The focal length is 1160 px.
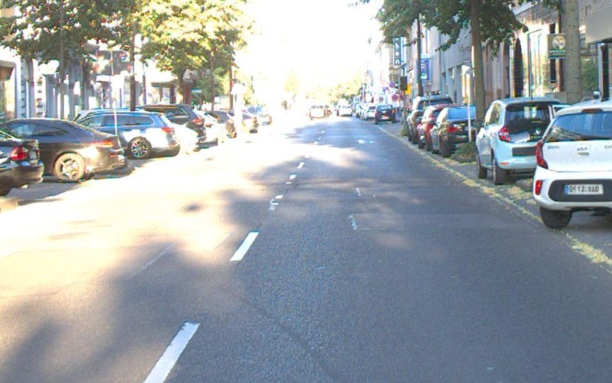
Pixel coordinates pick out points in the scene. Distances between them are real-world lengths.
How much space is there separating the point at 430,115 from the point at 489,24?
7492 mm

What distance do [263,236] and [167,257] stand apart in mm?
1794

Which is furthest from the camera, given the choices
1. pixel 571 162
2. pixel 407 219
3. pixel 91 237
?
pixel 407 219

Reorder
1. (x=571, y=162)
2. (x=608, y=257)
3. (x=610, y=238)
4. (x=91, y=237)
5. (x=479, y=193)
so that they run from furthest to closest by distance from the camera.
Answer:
(x=479, y=193) > (x=91, y=237) > (x=571, y=162) > (x=610, y=238) > (x=608, y=257)

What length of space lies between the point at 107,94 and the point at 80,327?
53.7 metres

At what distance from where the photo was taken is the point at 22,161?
2015 cm

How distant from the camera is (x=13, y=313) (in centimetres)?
923

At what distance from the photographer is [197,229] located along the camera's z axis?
1497 cm

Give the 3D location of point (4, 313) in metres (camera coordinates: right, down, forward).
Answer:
(-2.34, 0.89, 9.22)

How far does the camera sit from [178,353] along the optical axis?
7.30 m

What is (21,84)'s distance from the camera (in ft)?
144

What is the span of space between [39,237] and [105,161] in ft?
38.0

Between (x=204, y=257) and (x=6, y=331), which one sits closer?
(x=6, y=331)

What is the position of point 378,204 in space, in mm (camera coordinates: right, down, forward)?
(1121, 195, 18059)

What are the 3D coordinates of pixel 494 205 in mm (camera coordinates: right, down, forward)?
(2877, 202, 17659)

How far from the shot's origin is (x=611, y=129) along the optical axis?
1352cm

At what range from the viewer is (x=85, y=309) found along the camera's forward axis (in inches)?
361

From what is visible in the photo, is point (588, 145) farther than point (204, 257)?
Yes

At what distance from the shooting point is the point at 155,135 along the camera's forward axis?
1474 inches

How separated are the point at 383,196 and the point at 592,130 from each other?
5.28 metres

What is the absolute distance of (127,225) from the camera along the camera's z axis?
16.2 m

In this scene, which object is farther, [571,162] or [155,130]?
[155,130]

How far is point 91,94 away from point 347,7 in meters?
29.8
